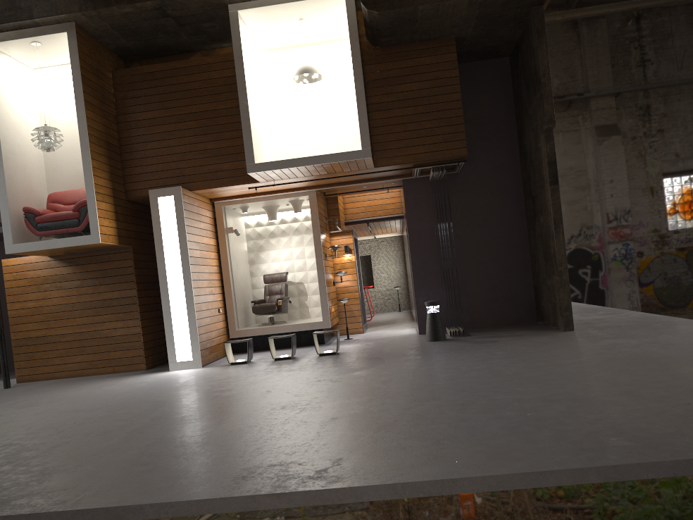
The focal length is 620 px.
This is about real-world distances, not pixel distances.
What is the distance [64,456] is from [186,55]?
8.73 metres

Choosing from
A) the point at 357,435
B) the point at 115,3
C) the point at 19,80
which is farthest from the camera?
the point at 19,80

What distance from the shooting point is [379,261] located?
70.8 feet

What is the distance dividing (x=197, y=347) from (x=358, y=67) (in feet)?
17.3

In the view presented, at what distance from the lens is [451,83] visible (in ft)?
35.2

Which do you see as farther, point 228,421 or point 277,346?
point 277,346

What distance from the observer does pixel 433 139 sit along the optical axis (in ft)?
35.2

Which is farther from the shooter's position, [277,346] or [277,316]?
[277,316]

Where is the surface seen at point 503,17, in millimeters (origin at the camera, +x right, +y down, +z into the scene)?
(2511, -3850, 10165)

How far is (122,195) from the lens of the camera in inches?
435

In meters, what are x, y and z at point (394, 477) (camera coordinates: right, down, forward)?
(0.28, 1.27, 3.58)

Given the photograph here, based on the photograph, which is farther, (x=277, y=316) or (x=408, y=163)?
(x=277, y=316)

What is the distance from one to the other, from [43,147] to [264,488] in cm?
864

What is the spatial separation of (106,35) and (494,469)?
33.0ft

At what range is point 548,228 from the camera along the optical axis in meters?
10.3

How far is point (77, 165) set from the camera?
11.3 metres

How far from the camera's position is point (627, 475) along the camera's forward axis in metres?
3.36

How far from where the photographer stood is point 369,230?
17.4 m

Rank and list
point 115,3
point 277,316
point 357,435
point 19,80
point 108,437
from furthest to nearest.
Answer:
1. point 277,316
2. point 19,80
3. point 115,3
4. point 108,437
5. point 357,435

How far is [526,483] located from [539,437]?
0.72 m

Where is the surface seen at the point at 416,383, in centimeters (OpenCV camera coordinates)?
(75, 133, 663)

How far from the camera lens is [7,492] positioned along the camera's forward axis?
13.6 ft

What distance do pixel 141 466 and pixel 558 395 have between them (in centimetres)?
342
